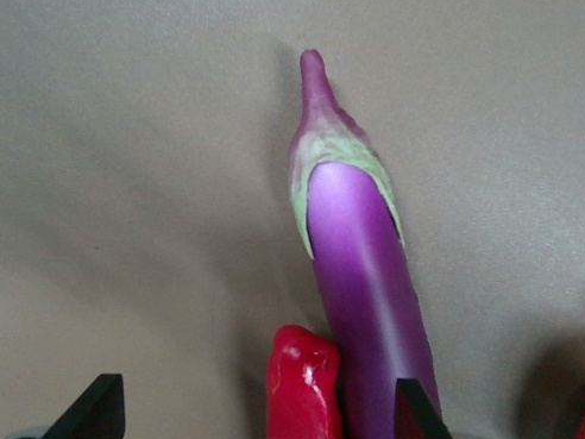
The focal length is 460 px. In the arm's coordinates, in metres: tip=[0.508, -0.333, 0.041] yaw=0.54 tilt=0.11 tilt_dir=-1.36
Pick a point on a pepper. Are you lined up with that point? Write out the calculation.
Pepper: pixel (304, 432)
Spot straight below the gripper: (262, 391)
Offset right in the picture ≈ 0.015 m
Offset up in the picture ≈ -0.011 m
Picture right, in the arm's axes = (cos(yaw), sin(yaw)) = (cos(0.54), sin(0.54)) = (0.858, 0.514)
Picture up, in the arm's axes = (-sin(yaw), cos(yaw)) = (-0.514, 0.858)
Move = offset right × picture right + offset up × picture up = 0.015 × (0.858, 0.514) + (-0.011) × (-0.514, 0.858) = (0.019, -0.002) m
Target = tip + move = (0.508, -0.333) + (0.019, -0.002) = (0.527, -0.335) m
Distance to move = √(0.019² + (-0.002)²) = 0.019 m
Lined up (within 0.02 m)? 0.019 < 0.02, so yes
